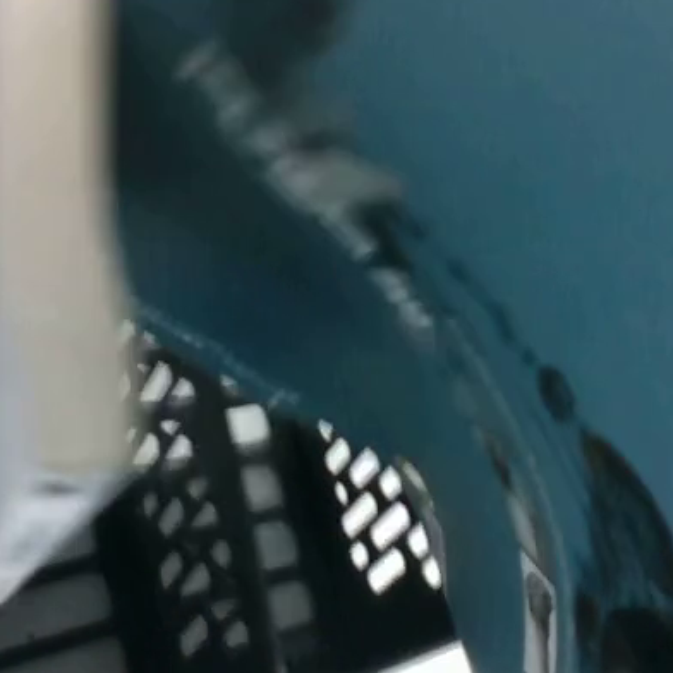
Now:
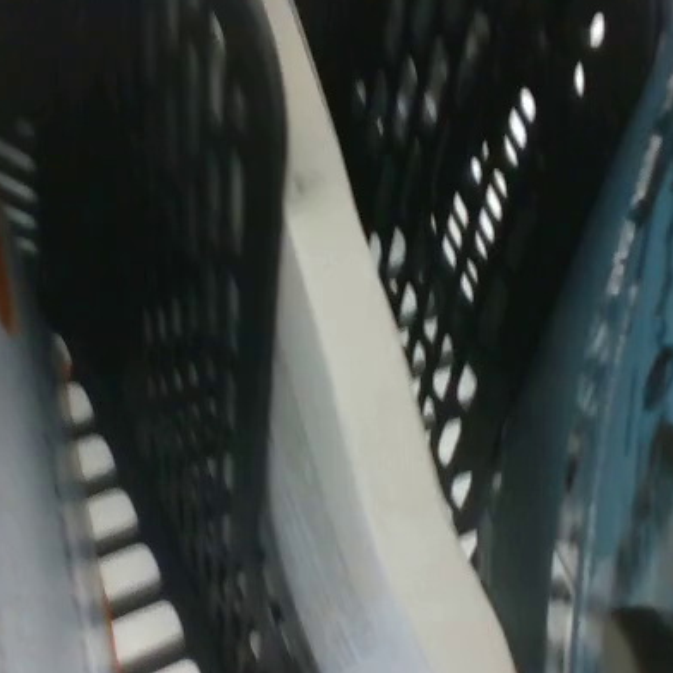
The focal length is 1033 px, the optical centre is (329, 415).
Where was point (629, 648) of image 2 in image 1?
on the gripper
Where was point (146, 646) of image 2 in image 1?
out of view
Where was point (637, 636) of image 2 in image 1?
on the gripper
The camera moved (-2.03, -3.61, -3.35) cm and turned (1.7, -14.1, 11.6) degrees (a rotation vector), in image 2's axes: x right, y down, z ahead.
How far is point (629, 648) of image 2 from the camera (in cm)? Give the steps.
Match in image 1: it moves with the camera, so can't triangulate
Estimated depth ~ 10.0 cm
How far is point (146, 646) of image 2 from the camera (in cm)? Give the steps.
Match in image 1: out of view, so can't triangulate
Estimated depth ~ 40.7 cm
